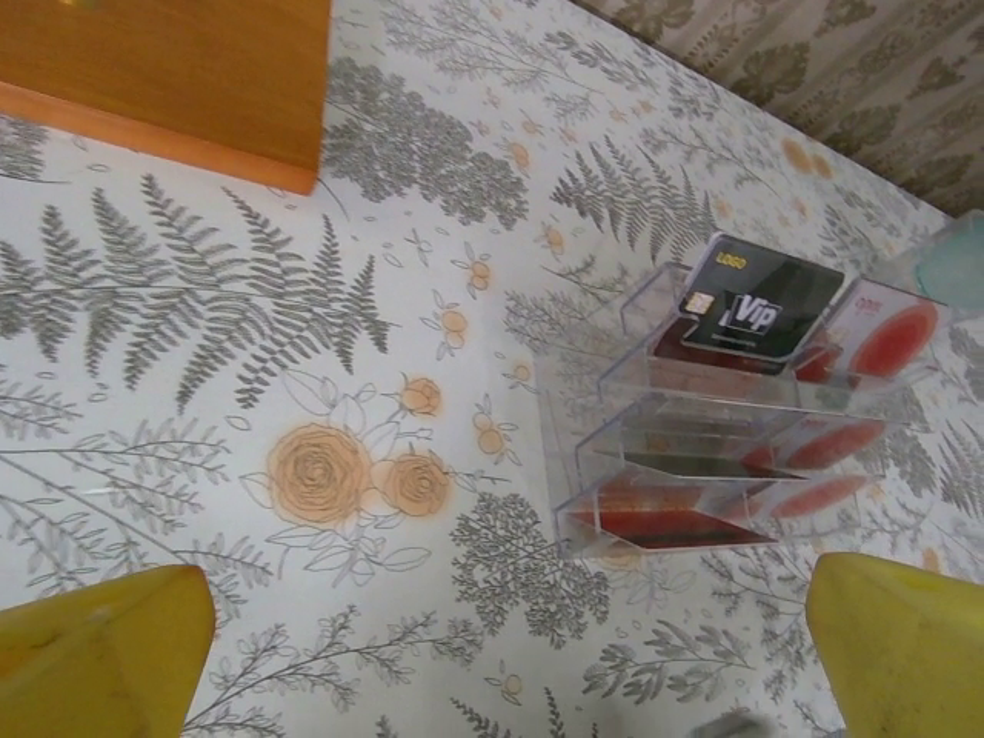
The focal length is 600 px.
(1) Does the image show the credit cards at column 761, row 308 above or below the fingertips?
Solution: above
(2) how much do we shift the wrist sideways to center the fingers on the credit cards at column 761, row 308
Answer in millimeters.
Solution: right 113
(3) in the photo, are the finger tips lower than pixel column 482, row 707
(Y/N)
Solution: N
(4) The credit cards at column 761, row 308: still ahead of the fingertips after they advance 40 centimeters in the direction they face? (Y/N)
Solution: N
